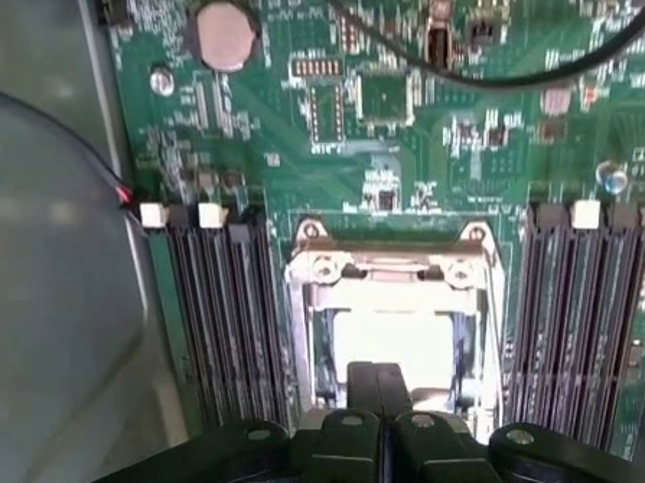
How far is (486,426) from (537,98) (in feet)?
0.417

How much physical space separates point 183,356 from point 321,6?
14.9 centimetres

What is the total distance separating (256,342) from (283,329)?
1.3 cm

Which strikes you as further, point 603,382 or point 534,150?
point 603,382

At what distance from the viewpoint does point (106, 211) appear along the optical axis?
0.631 feet

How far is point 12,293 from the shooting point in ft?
0.494

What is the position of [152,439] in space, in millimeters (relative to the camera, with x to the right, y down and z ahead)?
(-70, 81, 236)

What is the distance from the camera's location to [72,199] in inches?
6.87

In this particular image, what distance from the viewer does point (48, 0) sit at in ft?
0.522

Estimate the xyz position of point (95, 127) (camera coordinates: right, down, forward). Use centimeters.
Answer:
(-7.4, -3.7, 18.5)

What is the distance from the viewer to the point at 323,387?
0.227 meters

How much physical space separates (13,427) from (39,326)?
27 millimetres

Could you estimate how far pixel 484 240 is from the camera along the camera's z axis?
191mm

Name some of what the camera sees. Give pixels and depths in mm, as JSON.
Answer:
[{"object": "metal-framed socket", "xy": [305, 276], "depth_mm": 204}, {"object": "cpu", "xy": [393, 335], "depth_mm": 206}]

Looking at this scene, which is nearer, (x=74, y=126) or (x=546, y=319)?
(x=74, y=126)

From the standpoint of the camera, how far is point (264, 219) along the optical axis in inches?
7.99

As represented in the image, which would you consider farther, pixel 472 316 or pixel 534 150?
pixel 472 316

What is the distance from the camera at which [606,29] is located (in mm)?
157
